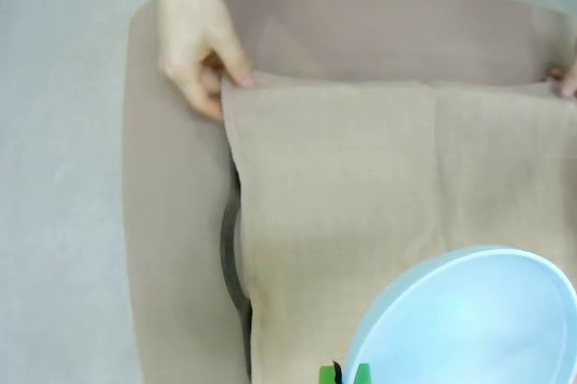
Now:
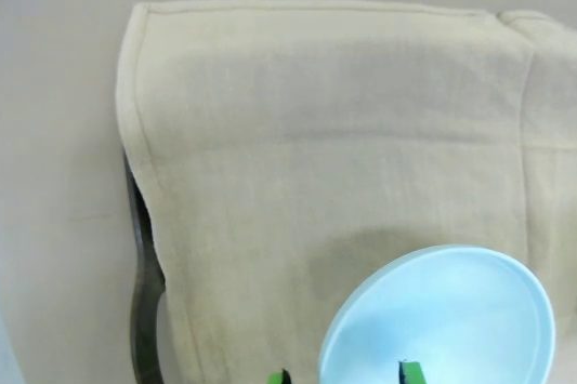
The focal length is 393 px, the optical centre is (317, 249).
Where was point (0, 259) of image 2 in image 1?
[123, 190]
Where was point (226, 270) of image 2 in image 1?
[249, 202]
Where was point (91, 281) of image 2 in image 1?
[176, 205]
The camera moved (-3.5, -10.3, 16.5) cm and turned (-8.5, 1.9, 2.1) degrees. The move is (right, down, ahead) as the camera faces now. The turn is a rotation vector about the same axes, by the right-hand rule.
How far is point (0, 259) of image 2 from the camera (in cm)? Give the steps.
Same point in image 1: (123, 190)
Lens distortion: too large to triangulate
Depth by eye ≈ 15.4 cm
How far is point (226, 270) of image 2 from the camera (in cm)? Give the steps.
Same point in image 1: (249, 202)
Lens distortion: small
With the camera's turn undone = (249, 202) rotated by (8.5, -1.9, -2.1) degrees = (230, 144)
Shift in y = 144 − 270 = -126 px
Pixels from centre = 144 − 249 = -105 px
Depth = (focal length × move down − pixels from centre × move ahead) ÷ shift = (393 × (-10.3) − (-105) × 16.5) ÷ (-126) = (-4047.9 − (-1732.5)) ÷ (-126) = -2315.4 ÷ (-126) = 18.4 cm
